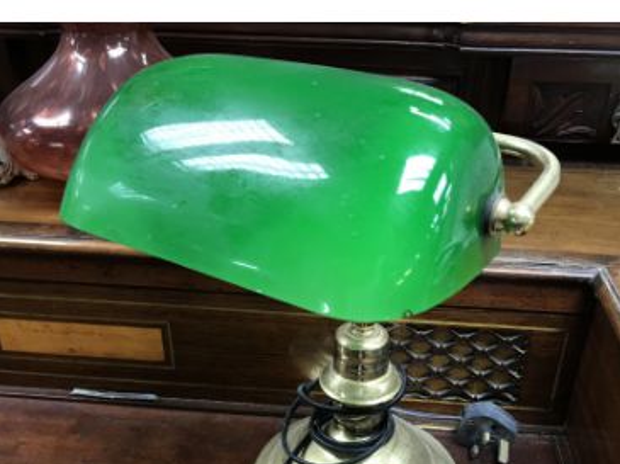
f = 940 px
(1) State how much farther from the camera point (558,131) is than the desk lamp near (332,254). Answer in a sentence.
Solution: The depth gap between the desk lamp near (332,254) and the farther point (558,131) is 17.9 in.
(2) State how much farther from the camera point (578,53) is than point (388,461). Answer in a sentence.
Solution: The depth gap between point (388,461) and the farther point (578,53) is 7.4 in.
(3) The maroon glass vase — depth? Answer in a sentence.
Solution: Measured from the camera, the maroon glass vase is 32.3 in away.
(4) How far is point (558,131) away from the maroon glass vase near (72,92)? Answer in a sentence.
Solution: The distance separating point (558,131) and the maroon glass vase near (72,92) is roughly 18.9 in.
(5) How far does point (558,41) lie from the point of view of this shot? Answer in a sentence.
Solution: The distance between the lens and point (558,41) is 35.6 in.
